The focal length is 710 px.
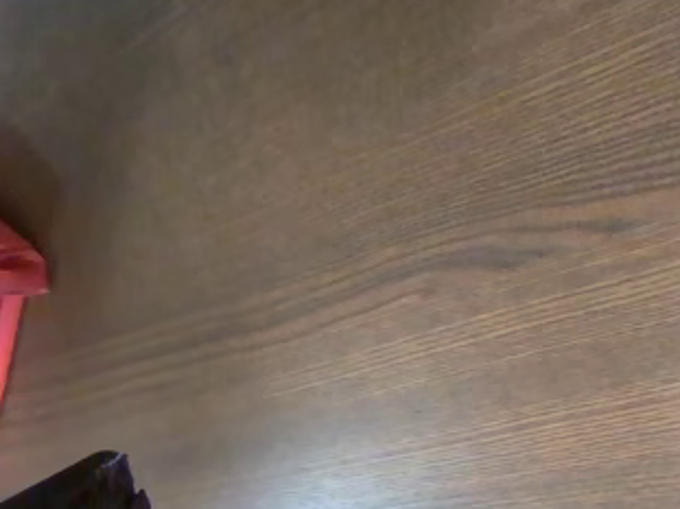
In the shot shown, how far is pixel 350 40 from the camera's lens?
1.088 ft

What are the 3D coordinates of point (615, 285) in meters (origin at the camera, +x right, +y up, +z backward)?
(0.116, -0.013, -0.286)

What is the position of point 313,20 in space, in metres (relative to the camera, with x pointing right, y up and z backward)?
(-0.011, 0.111, -0.341)

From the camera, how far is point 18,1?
448 millimetres

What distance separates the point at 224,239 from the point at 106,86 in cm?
11.3

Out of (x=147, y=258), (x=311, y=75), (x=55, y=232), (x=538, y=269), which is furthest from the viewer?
(x=55, y=232)

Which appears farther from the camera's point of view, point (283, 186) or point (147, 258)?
point (147, 258)

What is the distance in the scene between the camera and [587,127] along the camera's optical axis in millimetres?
280

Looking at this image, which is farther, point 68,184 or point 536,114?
point 68,184

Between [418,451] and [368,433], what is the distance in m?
0.029

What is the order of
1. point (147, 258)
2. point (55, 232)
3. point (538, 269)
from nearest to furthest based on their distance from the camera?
point (538, 269), point (147, 258), point (55, 232)

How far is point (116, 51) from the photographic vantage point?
16.27 inches

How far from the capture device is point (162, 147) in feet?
1.339

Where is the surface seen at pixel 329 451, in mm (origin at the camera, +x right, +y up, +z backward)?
(-4, -105, -388)

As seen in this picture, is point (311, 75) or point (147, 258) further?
point (147, 258)

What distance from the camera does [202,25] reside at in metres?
0.377

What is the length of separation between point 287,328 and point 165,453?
5.25 inches

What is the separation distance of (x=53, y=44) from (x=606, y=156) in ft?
1.071

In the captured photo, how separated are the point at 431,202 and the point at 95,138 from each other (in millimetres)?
216

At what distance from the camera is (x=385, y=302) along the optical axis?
0.350 metres

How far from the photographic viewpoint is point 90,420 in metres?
0.489

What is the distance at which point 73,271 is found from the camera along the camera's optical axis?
1.540 ft

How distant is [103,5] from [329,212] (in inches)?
7.01
